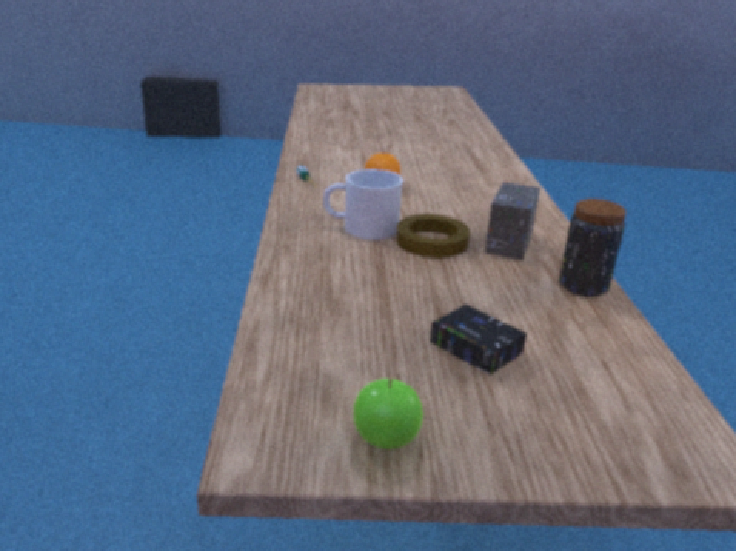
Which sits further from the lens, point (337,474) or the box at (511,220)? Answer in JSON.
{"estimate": "box at (511,220)"}
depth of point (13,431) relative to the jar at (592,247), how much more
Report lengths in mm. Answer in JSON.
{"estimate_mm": 683}
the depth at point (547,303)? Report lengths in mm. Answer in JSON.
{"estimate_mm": 896}
